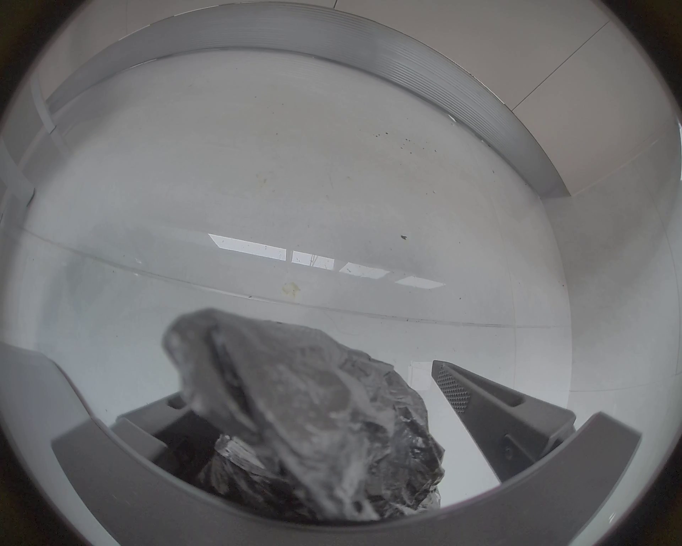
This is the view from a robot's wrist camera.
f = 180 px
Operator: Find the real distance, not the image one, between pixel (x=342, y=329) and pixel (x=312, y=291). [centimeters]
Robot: 3.0 centimeters
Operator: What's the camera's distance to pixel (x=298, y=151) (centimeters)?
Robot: 14.0 centimeters
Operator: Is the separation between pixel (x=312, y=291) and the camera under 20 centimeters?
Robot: yes
